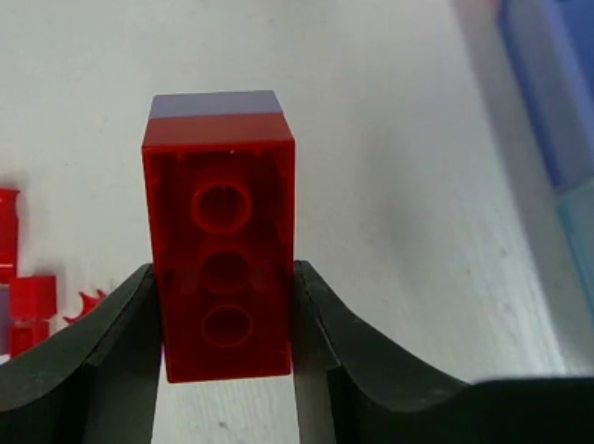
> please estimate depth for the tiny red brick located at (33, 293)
About 27.8 centimetres
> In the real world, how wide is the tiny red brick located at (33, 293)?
About 2.0 centimetres
